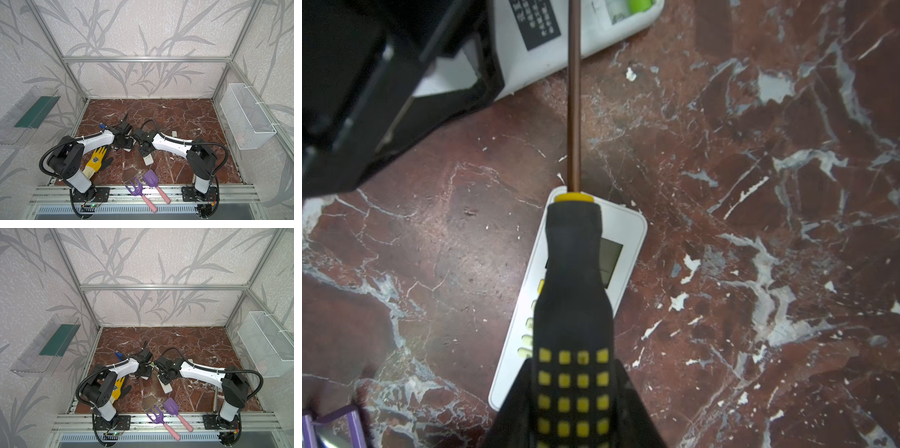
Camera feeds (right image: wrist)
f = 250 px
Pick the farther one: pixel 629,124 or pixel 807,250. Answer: Pixel 807,250.
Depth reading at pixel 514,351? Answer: Approximately 13.8 cm.
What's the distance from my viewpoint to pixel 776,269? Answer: Approximately 17.0 cm.
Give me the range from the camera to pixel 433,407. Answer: Approximately 15.5 cm.
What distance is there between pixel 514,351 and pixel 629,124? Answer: Approximately 13.5 cm.
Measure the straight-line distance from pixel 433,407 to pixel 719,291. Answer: Approximately 20.0 cm.
